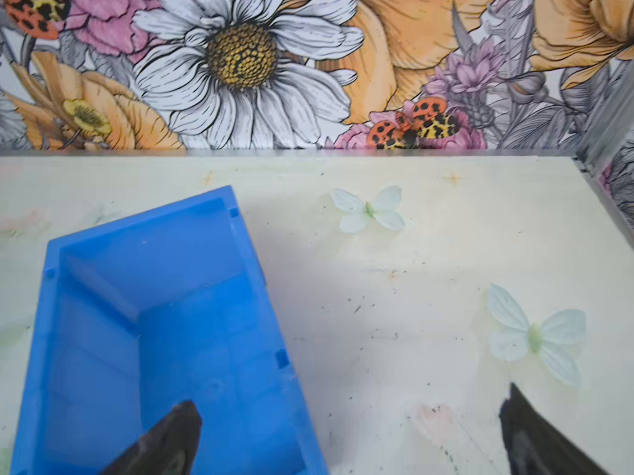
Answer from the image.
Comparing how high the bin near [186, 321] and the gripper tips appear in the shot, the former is higher.
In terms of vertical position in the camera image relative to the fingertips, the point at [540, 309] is further up.
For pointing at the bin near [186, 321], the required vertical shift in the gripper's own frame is down.
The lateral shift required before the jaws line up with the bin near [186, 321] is 17 centimeters to the left.
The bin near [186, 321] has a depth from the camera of 33 centimeters.
